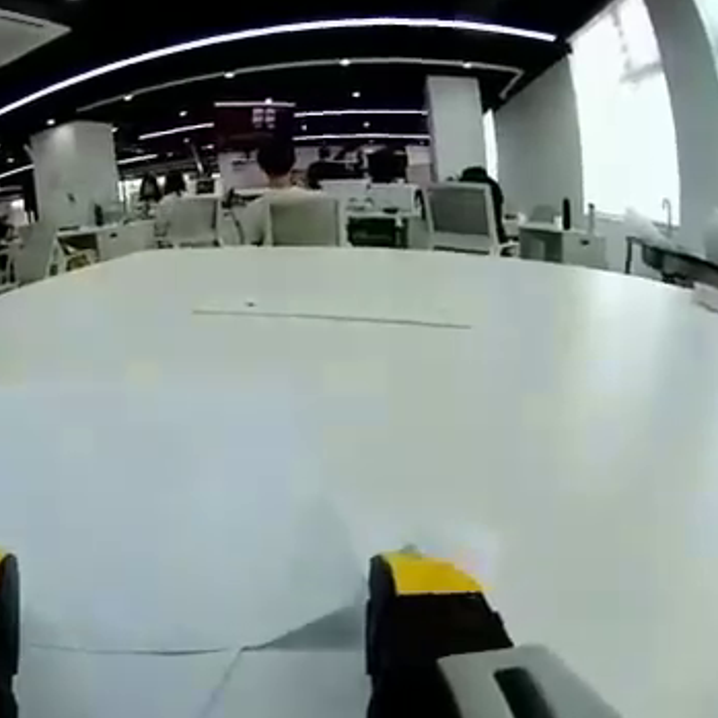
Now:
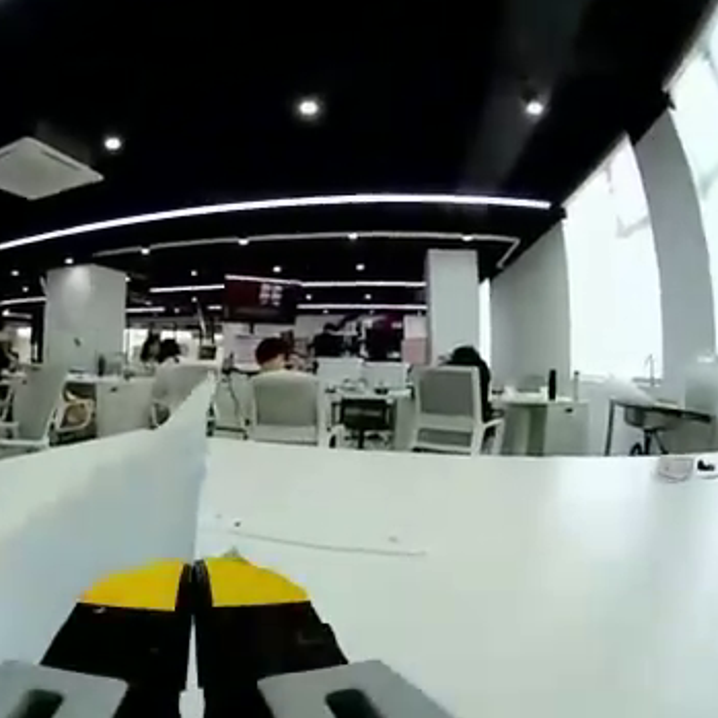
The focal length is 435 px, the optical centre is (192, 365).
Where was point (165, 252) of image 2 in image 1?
[149, 96]
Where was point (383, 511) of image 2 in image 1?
[417, 293]
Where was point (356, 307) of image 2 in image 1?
[355, 137]
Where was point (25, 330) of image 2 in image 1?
[18, 201]
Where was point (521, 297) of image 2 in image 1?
[528, 129]
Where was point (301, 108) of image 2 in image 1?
out of view
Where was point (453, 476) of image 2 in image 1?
[479, 269]
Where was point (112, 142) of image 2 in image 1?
out of view
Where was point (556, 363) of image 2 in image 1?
[569, 194]
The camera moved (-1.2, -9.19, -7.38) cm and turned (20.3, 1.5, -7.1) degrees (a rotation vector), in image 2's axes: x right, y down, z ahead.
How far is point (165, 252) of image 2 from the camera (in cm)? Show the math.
Match in image 1: (149, 96)
Lens distortion: too large to triangulate
Estimated depth ≈ 507.6 cm
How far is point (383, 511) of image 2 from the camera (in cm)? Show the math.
Match in image 1: (417, 293)
Lens distortion: too large to triangulate
Estimated depth ≈ 55.8 cm
